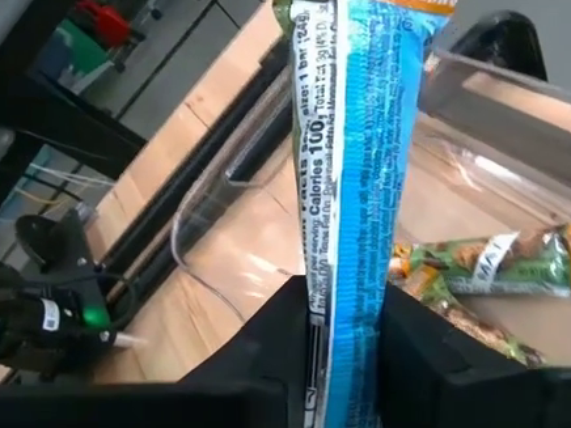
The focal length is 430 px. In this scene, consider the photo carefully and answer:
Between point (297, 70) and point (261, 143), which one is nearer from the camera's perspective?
point (297, 70)

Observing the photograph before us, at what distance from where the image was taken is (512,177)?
0.256 meters

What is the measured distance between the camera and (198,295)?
1.210 feet

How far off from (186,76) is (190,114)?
1.967 metres

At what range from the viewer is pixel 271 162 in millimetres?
382

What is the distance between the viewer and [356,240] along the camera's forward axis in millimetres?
80

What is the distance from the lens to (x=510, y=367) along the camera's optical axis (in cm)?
6.0

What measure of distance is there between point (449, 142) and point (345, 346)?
0.799ft

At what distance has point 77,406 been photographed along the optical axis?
0.035m

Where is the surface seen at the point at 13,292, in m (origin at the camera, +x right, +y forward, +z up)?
(-0.229, 0.360, -0.066)

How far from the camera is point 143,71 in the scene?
268.0 cm

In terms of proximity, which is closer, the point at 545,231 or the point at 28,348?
the point at 545,231

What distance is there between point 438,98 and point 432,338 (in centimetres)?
26.5

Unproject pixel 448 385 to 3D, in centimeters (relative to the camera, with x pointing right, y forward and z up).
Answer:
(2.2, 5.6, -2.3)

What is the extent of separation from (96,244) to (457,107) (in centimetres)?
40.9

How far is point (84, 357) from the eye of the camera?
0.390m

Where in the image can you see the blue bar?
(355, 178)

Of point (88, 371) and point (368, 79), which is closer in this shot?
point (368, 79)
